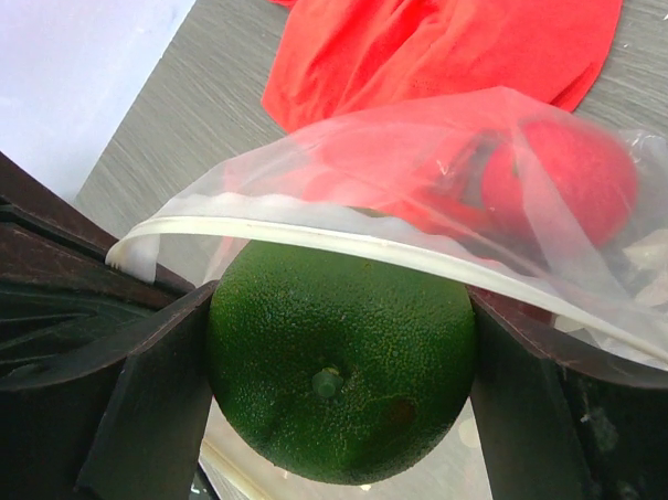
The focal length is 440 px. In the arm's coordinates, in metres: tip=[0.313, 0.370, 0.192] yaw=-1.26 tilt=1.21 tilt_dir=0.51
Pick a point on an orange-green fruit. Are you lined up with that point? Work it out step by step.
Orange-green fruit: at (342, 355)
Spot straight below the gripper: (341, 292)
Offset right in the picture ≈ 0.022 m
Offset up in the picture ≈ -0.022 m
Picture right, in the arm's axes = (cos(yaw), sin(yaw)) = (cos(-1.26), sin(-1.26)) = (0.306, -0.952)
Picture up, in the arm's axes = (-sin(yaw), cos(yaw)) = (0.952, 0.306)
Move = offset right × picture right + offset up × picture up = 0.022 × (0.306, -0.952) + (-0.022) × (0.952, 0.306) = (-0.014, -0.028) m
Goal = tip + move = (0.313, 0.370) + (-0.014, -0.028) = (0.299, 0.342) m
Distance to move = √((-0.014)² + (-0.028)²) = 0.031 m
Lined up (within 0.02 m)? 0.031 ≥ 0.02, so no
